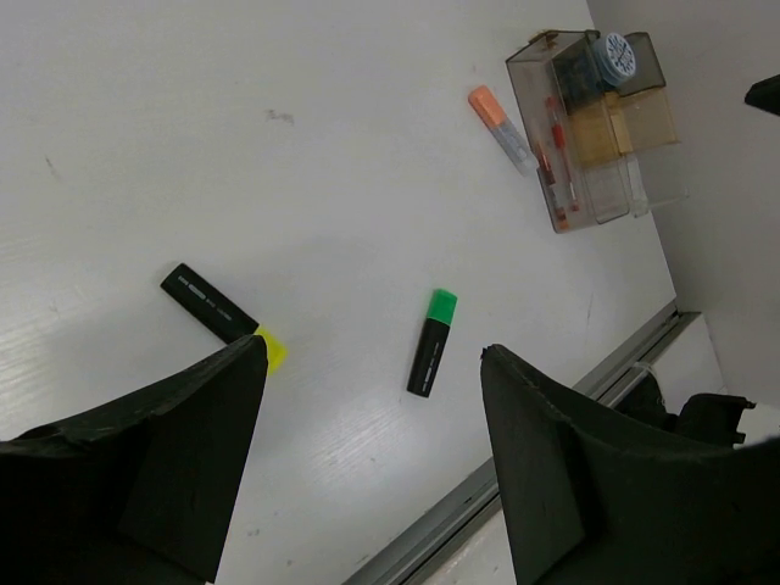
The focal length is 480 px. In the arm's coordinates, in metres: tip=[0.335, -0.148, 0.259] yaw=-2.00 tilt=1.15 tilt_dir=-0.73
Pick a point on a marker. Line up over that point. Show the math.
Marker: at (443, 304)
Where the gripper would land: (198, 366)
Error right in the image: about 0.220 m
Error up in the image: about 0.068 m
Image right, in the arm's axes = (cos(yaw), sin(yaw)) = (cos(-2.00), sin(-2.00)) = (-0.416, -0.909)
Image up, in the arm's axes = (-sin(yaw), cos(yaw)) = (0.909, -0.416)
Move = error right * image right + error up * image up = 0.220 * (-0.416, -0.909) + 0.068 * (0.909, -0.416) = (-0.030, -0.228) m
New position = tip + move = (0.335, -0.148) + (-0.030, -0.228) = (0.305, -0.376) m
Distance to move = sqrt((-0.030)^2 + (-0.228)^2) = 0.230 m
Already lined up (within 0.02 m)? 0.230 >= 0.02, so no
